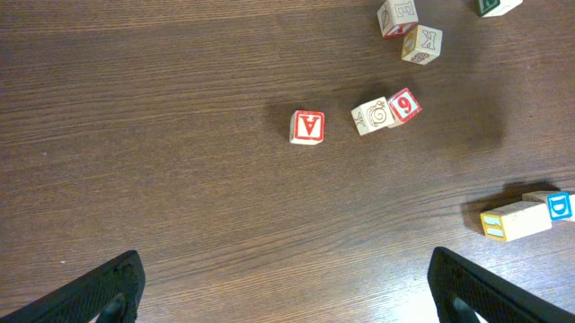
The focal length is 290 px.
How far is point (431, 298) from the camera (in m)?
0.336
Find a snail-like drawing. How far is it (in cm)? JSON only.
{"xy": [375, 112], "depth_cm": 30.6}
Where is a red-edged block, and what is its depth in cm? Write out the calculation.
Location: (308, 120)
Opposite edges: (290, 127), (323, 127)
Size in the image = 323 - 290 = 33 px
Physical size: about 3.4 cm
Distance = focal length * physical size / size in the image = 290 * 3.4 / 33 = 29.9 cm
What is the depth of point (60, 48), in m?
0.292
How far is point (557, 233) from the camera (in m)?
0.367
